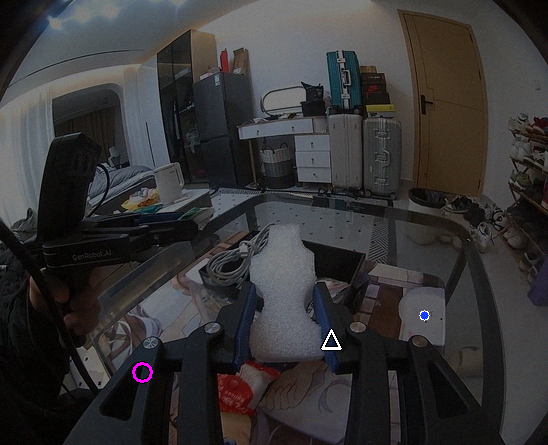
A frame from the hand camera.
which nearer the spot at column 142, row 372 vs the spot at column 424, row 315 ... spot at column 142, row 372
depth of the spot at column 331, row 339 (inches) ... 3
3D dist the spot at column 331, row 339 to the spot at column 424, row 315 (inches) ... 10
